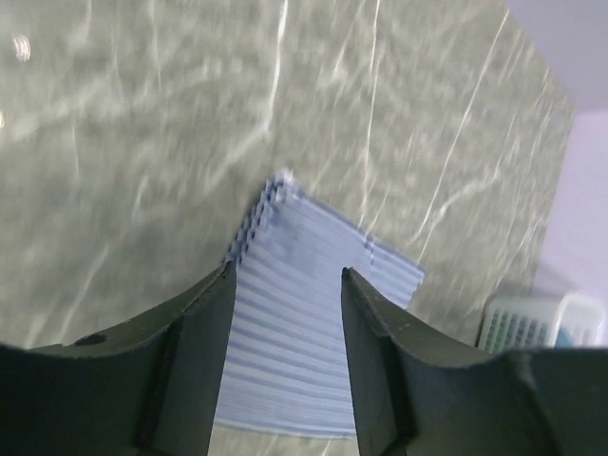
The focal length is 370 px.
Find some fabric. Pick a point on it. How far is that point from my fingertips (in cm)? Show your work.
Where the fingertips would meet: pixel (287, 274), depth ≈ 14.9 cm
Fabric: pixel (286, 385), depth ≈ 32.8 cm
Forward = object depth - fingertip depth = 32.8 - 14.9 = 17.9 cm
Right of the fingertips ≈ -0.8 cm
Down from the fingertips ≈ 11.9 cm
Total distance = sqrt(forward^2 + right^2 + down^2) = sqrt(17.9^2 + (-0.8)^2 + 11.9^2) = 21.5 cm
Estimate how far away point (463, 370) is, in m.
0.043
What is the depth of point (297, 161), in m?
0.297
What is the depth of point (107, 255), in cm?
22.0
